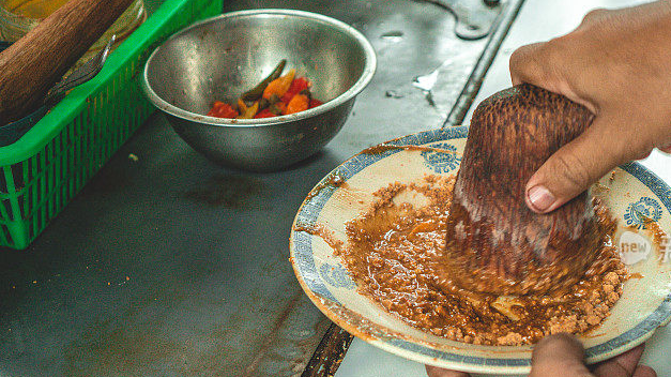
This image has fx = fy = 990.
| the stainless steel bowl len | 6.1 inches |
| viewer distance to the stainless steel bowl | 27.9 inches |
